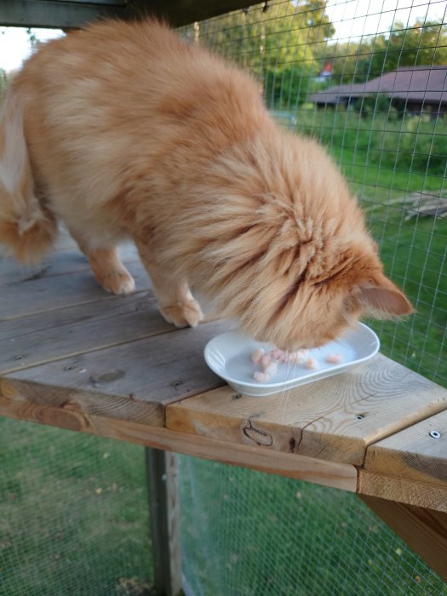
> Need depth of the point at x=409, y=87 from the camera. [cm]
100.1 centimetres
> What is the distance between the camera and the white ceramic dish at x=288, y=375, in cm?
83.0 centimetres
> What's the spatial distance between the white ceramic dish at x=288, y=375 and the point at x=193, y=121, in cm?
33.1 centimetres
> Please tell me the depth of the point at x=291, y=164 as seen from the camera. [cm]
81.4 centimetres
